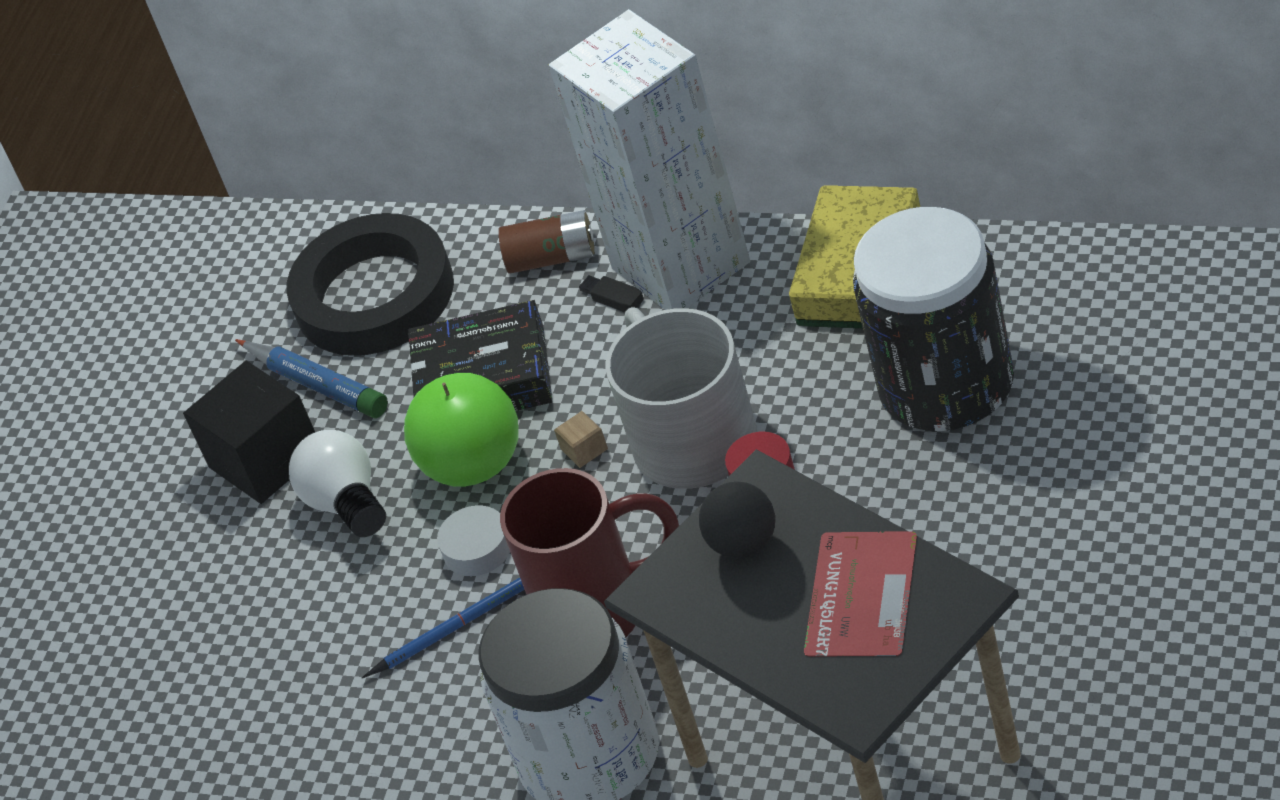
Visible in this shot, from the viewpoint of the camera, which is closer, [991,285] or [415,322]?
[991,285]

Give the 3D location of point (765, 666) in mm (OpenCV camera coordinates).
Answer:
(68, 145, 1708)

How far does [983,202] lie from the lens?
251.8cm

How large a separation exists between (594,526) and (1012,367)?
311 mm

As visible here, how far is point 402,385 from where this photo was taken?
6.997 feet

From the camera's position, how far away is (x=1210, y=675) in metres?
1.83

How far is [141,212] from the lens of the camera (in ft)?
7.58

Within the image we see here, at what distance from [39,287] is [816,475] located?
62.8 cm

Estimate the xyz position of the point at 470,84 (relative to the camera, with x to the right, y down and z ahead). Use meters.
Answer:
(-0.138, -0.257, 2.563)

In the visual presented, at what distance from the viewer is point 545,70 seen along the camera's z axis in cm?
252.9

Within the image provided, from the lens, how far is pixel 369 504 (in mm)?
2015

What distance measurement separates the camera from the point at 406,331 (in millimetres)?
2153

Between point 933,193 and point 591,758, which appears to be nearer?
point 591,758

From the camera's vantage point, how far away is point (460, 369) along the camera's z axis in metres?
2.09

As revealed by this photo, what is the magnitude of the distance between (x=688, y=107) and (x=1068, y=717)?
0.47 meters

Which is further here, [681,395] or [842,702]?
[681,395]

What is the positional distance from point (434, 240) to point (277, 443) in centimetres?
20.5
